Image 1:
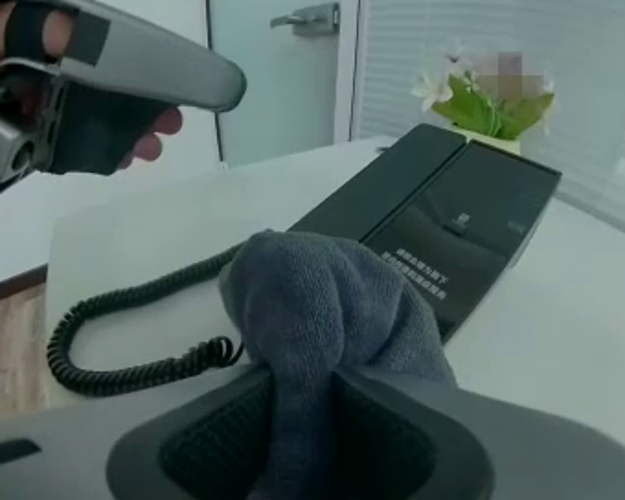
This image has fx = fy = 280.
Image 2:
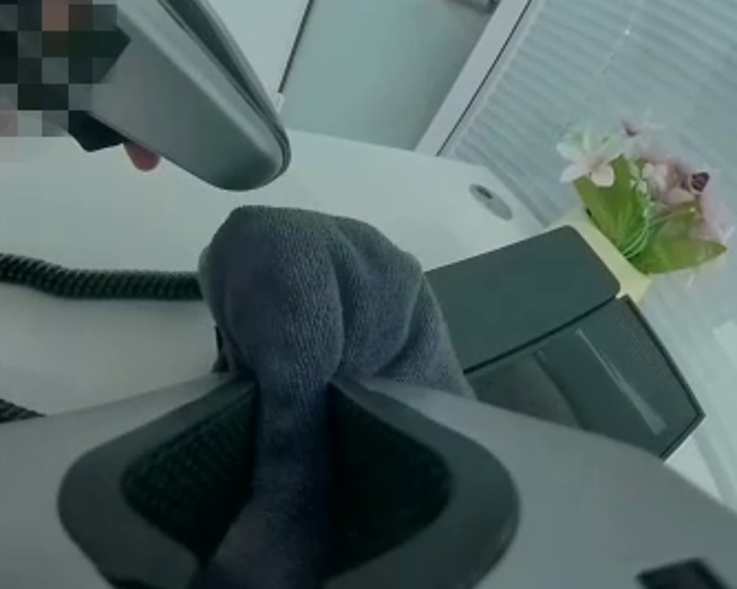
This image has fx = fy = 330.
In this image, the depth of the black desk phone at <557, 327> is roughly 14.4 cm.
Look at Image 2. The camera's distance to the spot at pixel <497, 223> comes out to 39.0 cm.
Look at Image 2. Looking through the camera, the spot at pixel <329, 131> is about 92.8 cm away.
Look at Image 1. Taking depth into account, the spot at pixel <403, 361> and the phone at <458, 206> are 10.1 cm apart.
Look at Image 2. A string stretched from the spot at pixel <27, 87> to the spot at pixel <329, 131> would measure 99.7 cm.
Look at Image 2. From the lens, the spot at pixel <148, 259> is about 15.1 cm away.
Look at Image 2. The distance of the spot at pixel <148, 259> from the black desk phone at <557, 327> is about 19.8 cm.
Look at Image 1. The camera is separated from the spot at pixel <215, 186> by 32.9 cm.
